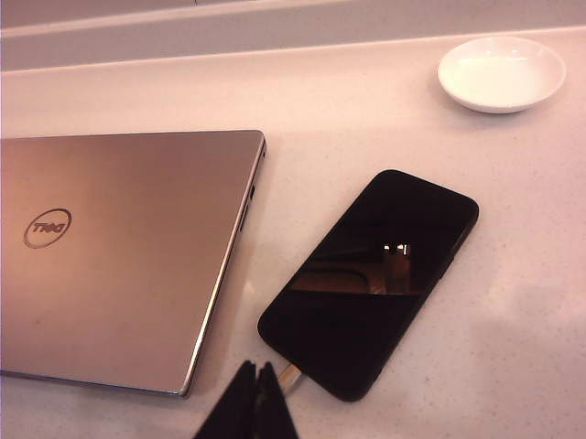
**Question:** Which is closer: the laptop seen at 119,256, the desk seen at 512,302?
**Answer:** The desk

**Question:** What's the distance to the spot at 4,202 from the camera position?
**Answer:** 14.7 inches

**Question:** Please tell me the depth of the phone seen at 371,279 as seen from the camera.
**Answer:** 10.7 inches

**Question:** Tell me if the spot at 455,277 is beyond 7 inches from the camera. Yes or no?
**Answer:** Yes

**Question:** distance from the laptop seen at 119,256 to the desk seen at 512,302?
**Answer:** 10.6 inches

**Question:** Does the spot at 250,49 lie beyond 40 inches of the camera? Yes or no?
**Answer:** No

